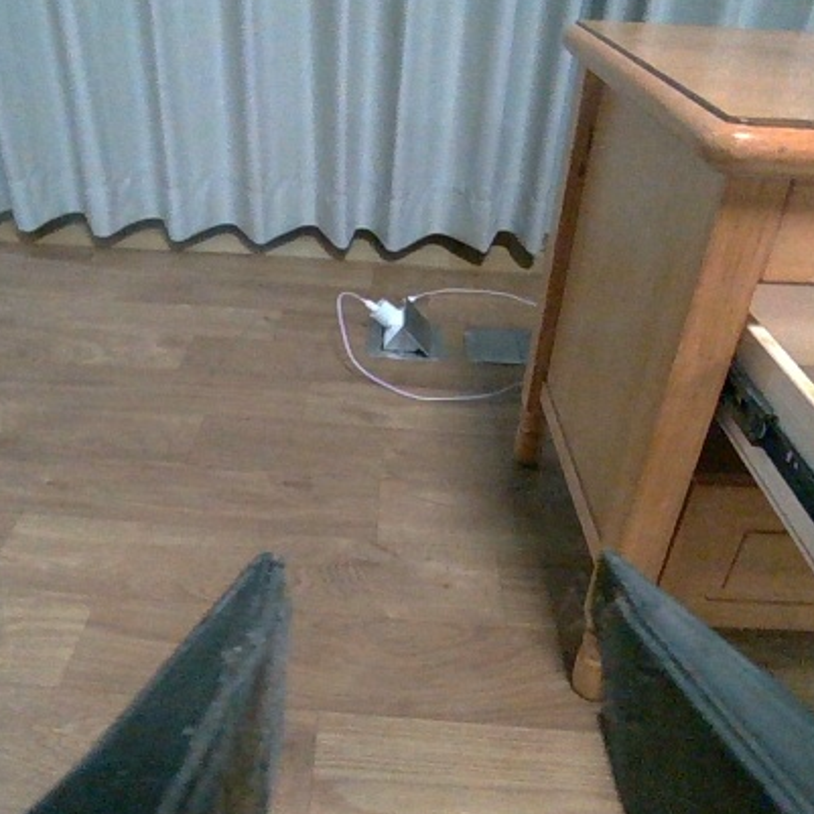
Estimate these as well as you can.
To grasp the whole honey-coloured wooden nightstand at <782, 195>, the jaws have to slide right.
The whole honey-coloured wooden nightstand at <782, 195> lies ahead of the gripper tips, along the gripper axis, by 0.38 m.
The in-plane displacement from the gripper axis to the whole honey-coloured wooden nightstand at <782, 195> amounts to 0.24 m to the right and 0.04 m down.
